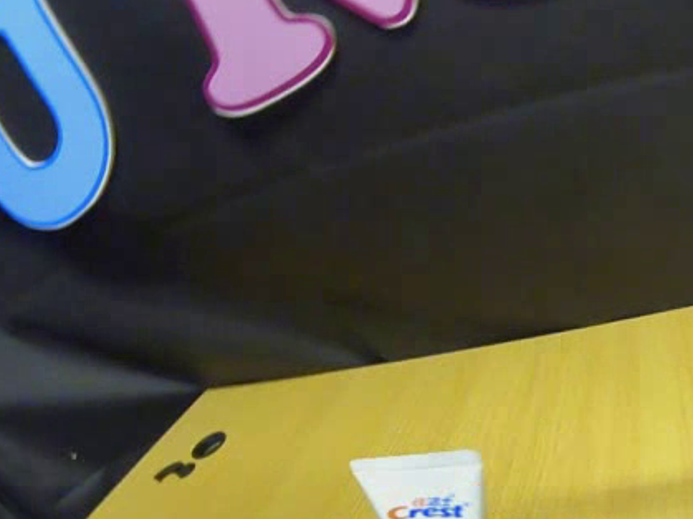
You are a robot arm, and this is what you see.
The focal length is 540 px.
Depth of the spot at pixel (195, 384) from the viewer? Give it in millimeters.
814 millimeters
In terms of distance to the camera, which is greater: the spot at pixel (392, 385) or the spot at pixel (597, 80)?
the spot at pixel (392, 385)
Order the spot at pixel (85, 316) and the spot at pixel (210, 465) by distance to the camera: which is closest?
the spot at pixel (210, 465)
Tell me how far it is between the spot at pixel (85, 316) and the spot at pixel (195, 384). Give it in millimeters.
221 millimeters
